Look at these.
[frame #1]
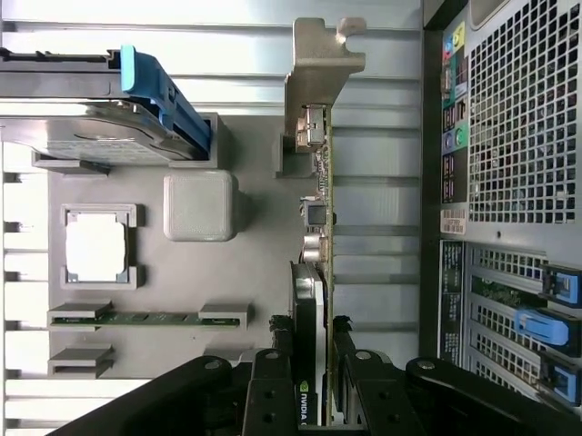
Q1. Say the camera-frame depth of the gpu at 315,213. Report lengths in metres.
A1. 0.149 meters.

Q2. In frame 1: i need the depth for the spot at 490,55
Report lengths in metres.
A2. 0.210 meters.

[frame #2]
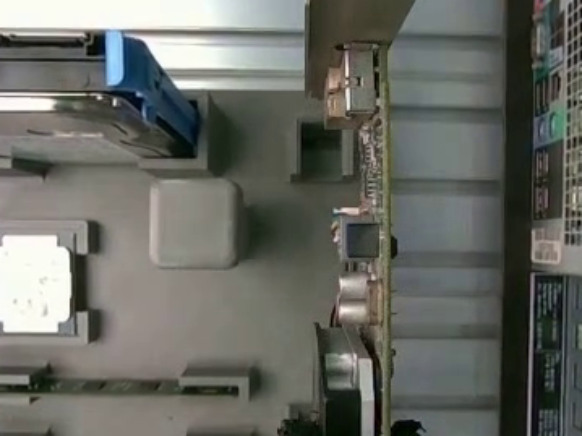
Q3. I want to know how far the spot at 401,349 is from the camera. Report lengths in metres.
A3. 0.348 meters.

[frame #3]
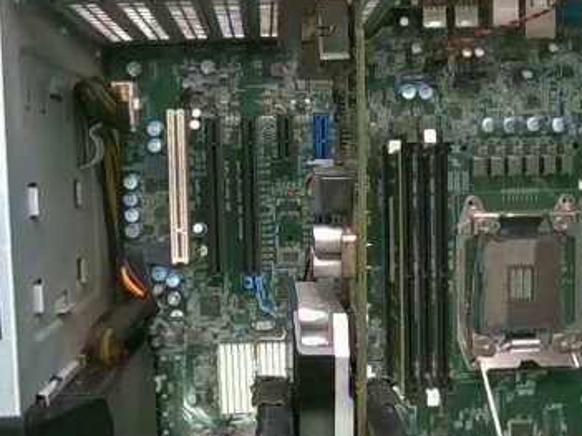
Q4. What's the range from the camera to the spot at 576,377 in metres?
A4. 0.392 meters.

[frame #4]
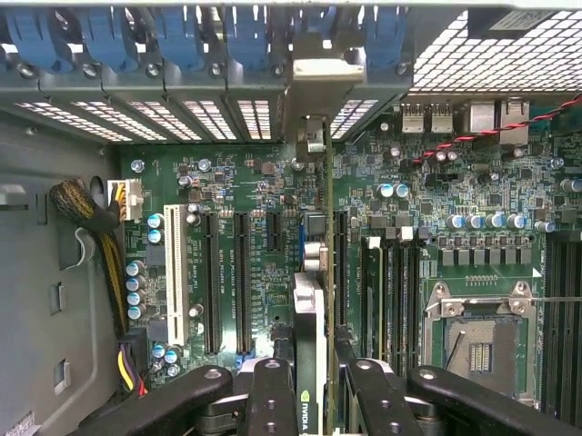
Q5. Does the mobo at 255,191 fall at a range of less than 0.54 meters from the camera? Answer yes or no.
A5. Yes.

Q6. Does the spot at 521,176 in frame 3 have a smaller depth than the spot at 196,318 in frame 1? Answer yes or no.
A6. No.

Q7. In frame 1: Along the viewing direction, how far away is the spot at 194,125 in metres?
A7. 0.208 meters.

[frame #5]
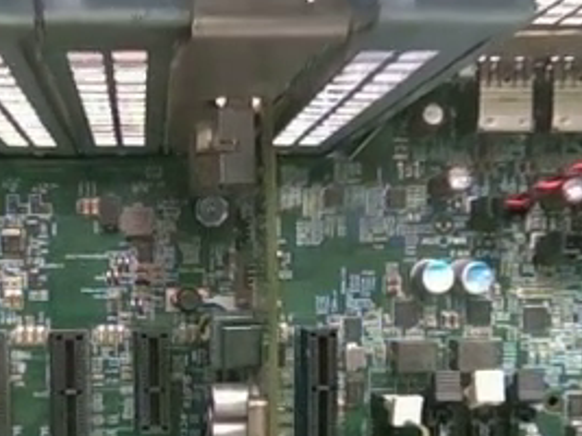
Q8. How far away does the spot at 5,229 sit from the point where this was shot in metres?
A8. 0.207 meters.

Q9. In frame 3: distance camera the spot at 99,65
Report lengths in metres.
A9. 0.359 meters.

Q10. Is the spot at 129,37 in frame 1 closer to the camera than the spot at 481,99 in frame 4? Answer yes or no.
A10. No.

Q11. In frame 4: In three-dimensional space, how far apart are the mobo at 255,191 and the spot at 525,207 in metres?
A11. 0.178 meters.

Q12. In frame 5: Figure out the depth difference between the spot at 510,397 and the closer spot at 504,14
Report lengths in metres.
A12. 0.092 meters.

